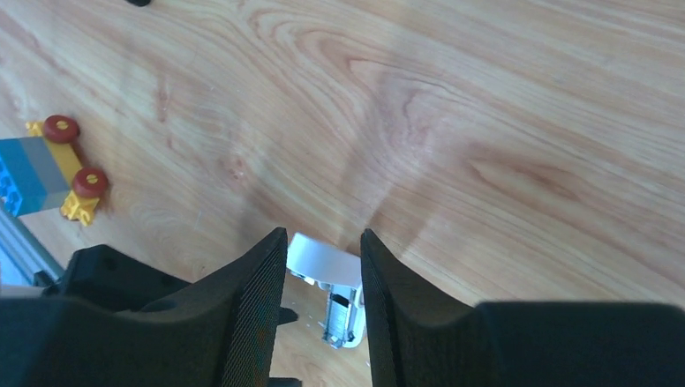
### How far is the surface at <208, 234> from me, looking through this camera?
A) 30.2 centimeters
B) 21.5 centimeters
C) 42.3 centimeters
A

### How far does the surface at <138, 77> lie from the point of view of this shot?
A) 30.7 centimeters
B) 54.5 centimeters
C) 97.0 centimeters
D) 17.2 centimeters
A

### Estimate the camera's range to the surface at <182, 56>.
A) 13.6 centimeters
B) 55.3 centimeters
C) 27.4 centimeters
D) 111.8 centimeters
C

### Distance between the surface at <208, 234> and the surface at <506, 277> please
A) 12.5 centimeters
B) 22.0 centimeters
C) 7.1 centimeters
B

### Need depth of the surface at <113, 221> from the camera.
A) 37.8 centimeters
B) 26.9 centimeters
A

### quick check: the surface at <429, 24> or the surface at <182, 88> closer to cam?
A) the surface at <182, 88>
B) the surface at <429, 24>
B

